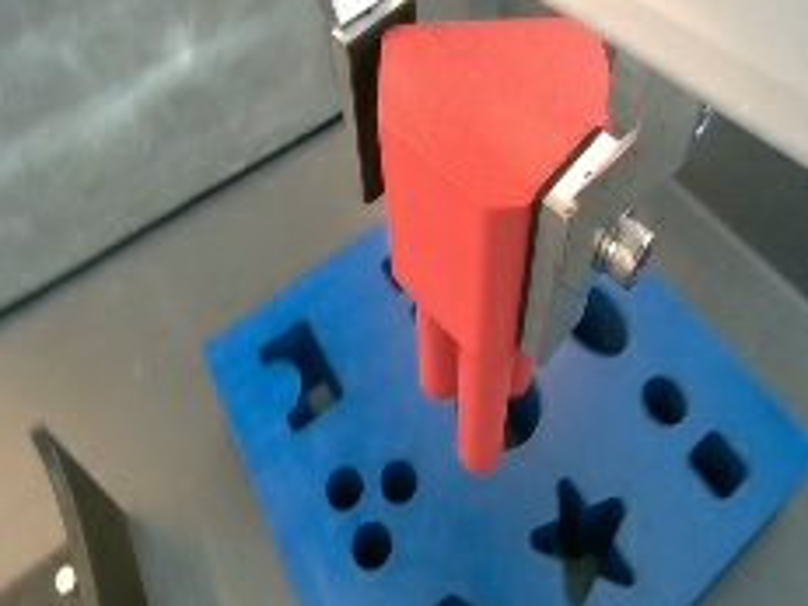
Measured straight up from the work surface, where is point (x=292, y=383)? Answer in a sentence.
It's 50mm up.
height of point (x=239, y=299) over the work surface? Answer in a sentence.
Its height is 0mm.
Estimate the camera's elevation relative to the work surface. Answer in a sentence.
The camera is at 285mm.
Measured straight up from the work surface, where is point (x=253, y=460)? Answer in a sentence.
Its height is 50mm.
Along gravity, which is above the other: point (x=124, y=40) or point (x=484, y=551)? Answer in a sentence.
Point (x=124, y=40) is higher.
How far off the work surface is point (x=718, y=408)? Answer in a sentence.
It's 49mm up.
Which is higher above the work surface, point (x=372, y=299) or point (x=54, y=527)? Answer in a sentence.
It's point (x=372, y=299).
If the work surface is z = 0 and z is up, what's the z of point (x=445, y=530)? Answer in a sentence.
Its height is 50mm.
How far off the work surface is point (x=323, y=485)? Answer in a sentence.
Its height is 50mm.
